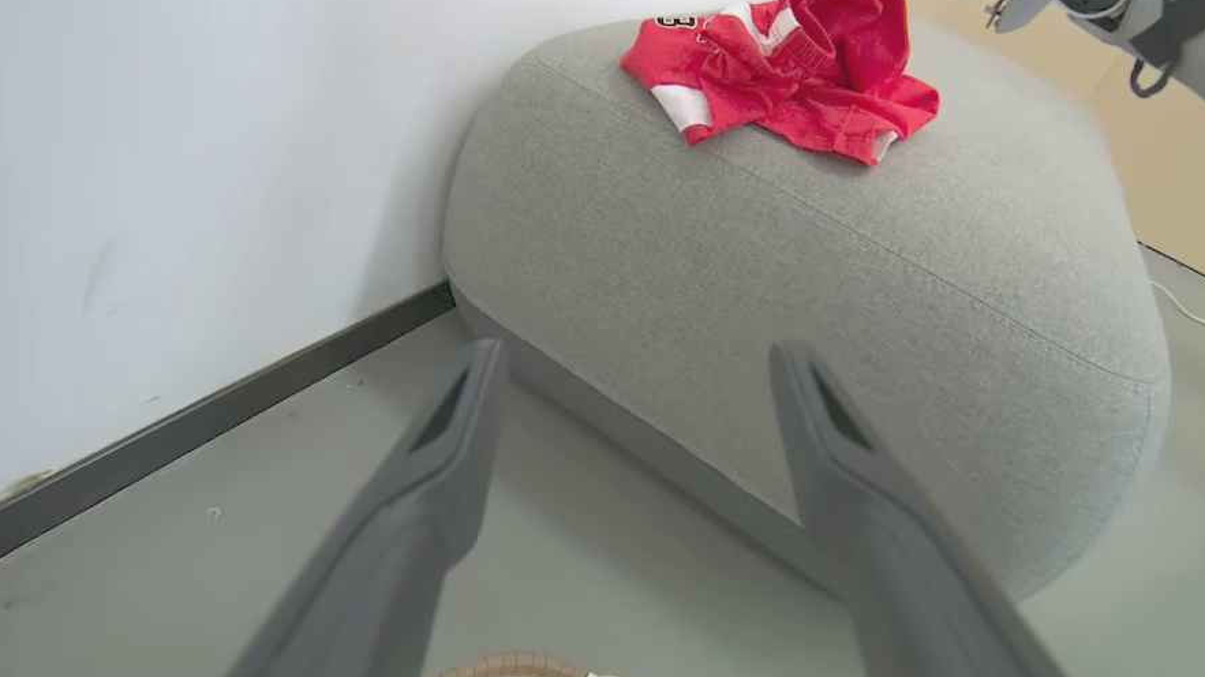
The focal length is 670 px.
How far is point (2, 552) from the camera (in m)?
0.43
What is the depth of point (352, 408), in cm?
61.5
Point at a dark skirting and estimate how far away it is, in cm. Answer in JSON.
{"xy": [189, 421], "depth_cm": 51.7}
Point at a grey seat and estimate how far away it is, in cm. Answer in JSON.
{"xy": [869, 246], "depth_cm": 44.0}
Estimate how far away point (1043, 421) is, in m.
0.41
